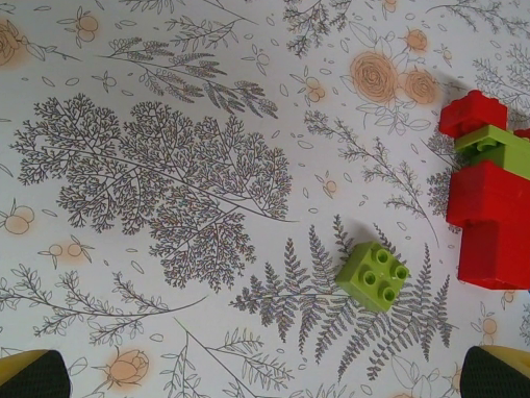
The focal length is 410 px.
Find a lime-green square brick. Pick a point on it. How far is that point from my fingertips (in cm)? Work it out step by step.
Where the fingertips would meet: at (263, 366), depth ~ 9.4 cm
Lime-green square brick: at (373, 277), depth ~ 24.3 cm
Ahead = object depth - fingertip depth = 24.3 - 9.4 = 14.9 cm
Right of the fingertips ~ 6.9 cm
Down from the fingertips ~ 0.1 cm
Straight-line distance = sqrt(ahead**2 + right**2 + down**2) = sqrt(14.9**2 + 6.9**2 + 0.1**2) = 16.4 cm
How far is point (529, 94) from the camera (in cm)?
34.5
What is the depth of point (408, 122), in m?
0.297
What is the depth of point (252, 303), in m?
0.237
